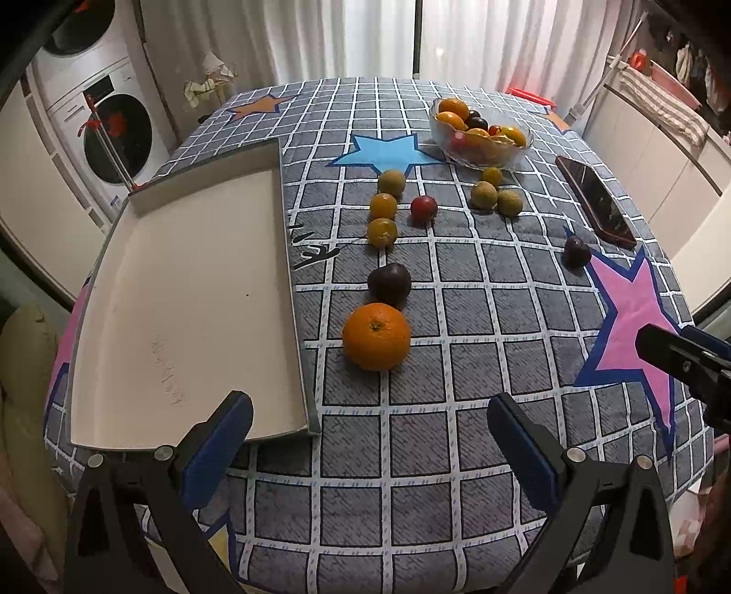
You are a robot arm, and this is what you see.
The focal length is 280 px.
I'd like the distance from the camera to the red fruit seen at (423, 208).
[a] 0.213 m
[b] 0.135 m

[a]

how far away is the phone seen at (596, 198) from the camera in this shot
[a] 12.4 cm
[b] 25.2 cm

[b]

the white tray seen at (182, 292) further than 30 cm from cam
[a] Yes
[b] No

[b]

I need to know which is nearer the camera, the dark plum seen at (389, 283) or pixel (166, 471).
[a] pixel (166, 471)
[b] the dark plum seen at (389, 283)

[a]

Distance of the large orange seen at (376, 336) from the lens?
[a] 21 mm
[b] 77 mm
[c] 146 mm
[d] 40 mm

[c]

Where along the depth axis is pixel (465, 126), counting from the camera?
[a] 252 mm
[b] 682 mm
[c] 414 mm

[a]

